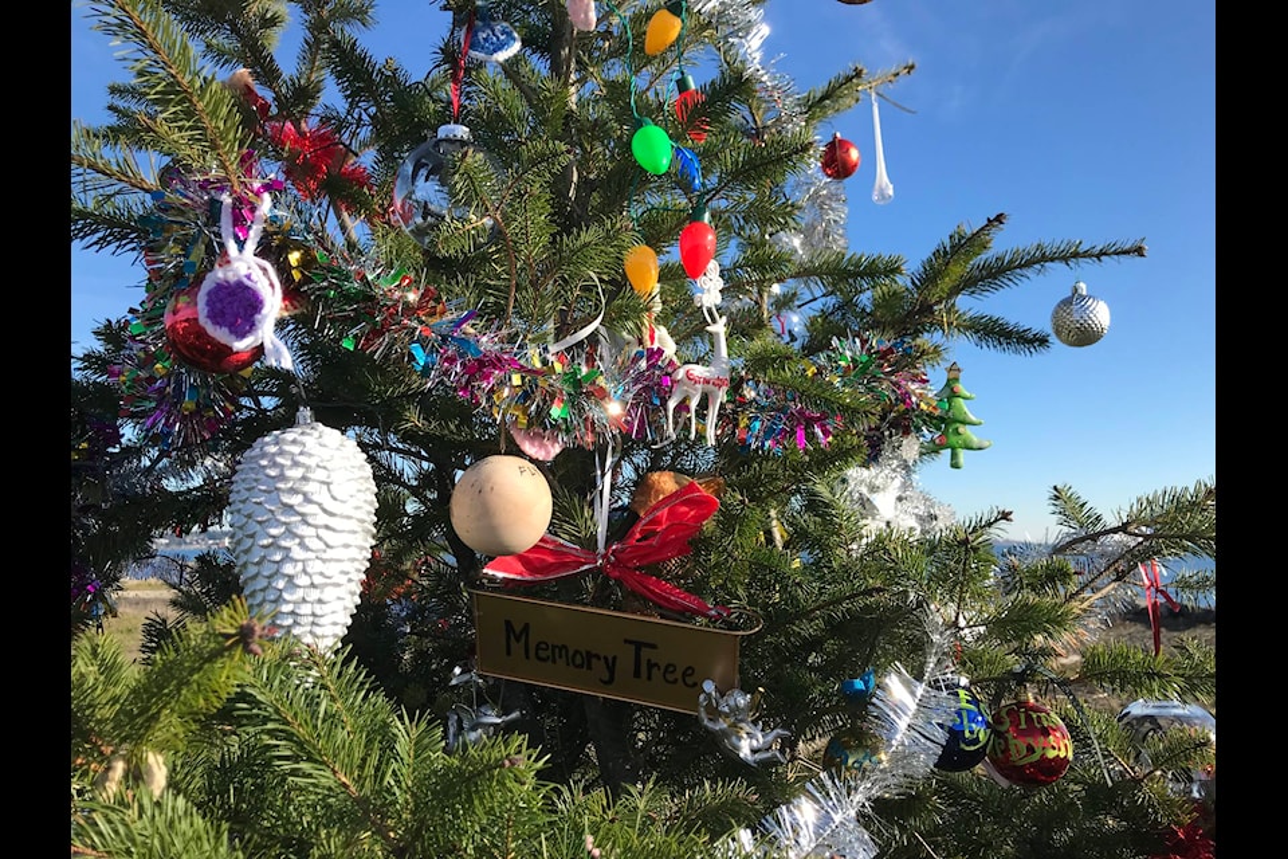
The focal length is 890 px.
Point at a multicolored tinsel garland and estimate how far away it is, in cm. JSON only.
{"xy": [647, 387], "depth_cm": 60.7}
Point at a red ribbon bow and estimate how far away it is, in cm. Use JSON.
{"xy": [625, 553], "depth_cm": 60.5}
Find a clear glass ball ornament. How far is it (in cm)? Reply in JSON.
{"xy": [428, 183], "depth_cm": 56.0}
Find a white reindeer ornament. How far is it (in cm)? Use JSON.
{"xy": [702, 381], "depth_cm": 59.7}
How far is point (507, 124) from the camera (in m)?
0.68
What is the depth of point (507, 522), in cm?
51.1
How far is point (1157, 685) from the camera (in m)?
0.62
